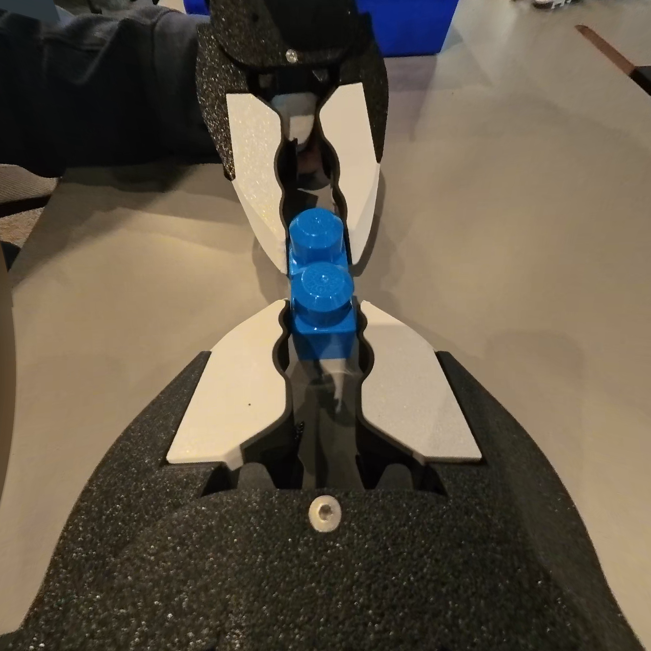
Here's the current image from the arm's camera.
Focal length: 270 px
I'd like to know which is nearer the camera: the point at (217,423) or the point at (77,366).

the point at (217,423)

I'd like to know which is nearer the camera: the point at (446,41) or the point at (88,7).

the point at (446,41)

I'd like to know which is nearer the camera: the point at (68,164) or the point at (578,315).

the point at (578,315)

Now find how far the point at (370,308) is from the point at (578,315). (Unit: cm)

15.4 cm

